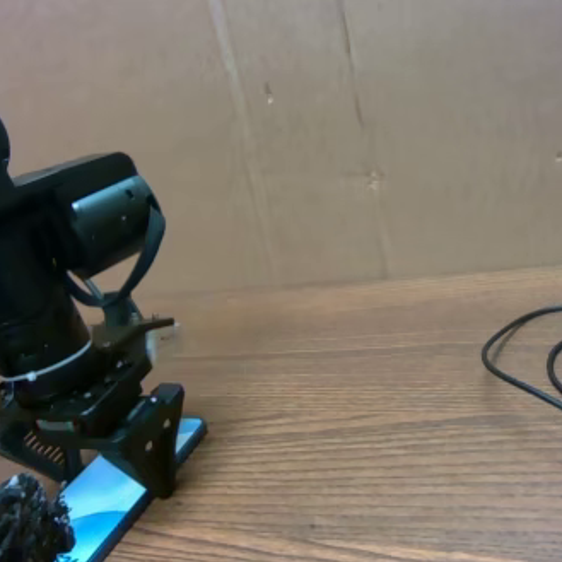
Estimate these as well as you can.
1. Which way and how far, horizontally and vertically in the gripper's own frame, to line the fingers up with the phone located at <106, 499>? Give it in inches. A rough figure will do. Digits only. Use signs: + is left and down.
[6, 8]
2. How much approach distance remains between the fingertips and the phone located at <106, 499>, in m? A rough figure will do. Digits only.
0.22
